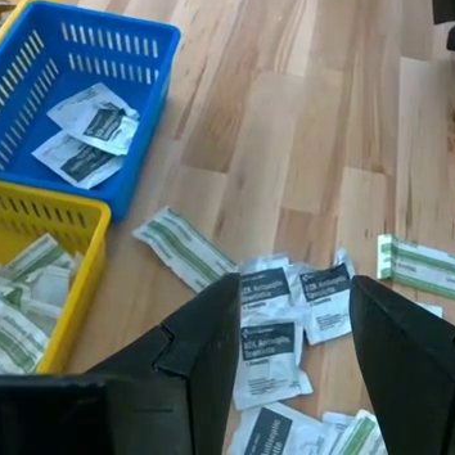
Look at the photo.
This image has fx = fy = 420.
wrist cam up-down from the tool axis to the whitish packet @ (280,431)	Down 13.8 cm
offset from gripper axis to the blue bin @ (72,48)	Left 16.3 cm / up 7.7 cm
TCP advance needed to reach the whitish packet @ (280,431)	8.9 cm
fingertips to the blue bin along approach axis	25.8 cm
